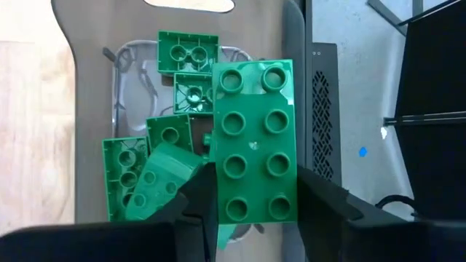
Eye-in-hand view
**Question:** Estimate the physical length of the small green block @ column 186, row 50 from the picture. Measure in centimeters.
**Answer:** Roughly 4.7 cm

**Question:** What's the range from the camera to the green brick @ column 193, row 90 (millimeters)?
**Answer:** Roughly 183 mm

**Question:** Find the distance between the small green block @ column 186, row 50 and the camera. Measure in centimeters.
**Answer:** Roughly 18.3 cm

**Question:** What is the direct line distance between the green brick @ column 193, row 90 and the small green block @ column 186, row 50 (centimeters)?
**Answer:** Roughly 3.2 cm

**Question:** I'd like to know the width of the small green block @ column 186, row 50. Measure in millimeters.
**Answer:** Roughly 29 mm

